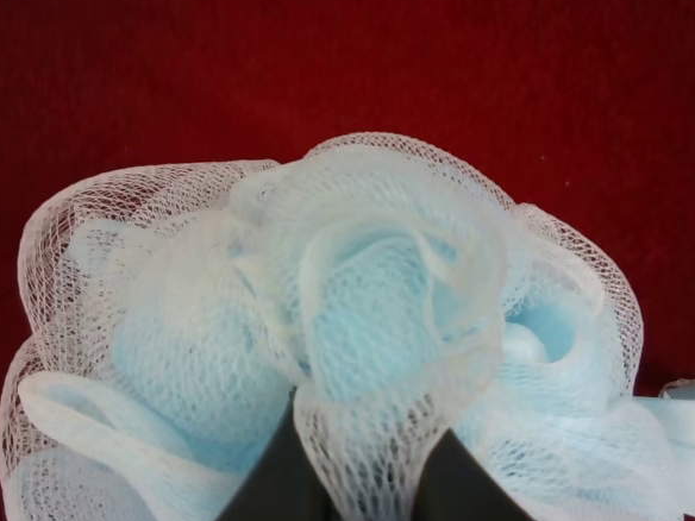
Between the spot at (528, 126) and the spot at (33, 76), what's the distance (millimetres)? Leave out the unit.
163

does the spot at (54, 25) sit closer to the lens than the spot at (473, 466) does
No.

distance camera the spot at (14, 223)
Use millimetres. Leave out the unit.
249

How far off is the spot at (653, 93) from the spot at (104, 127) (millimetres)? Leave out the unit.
169

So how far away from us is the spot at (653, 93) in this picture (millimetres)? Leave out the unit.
205

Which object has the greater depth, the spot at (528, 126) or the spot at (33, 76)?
spot at (33, 76)

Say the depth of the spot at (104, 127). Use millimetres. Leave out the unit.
240

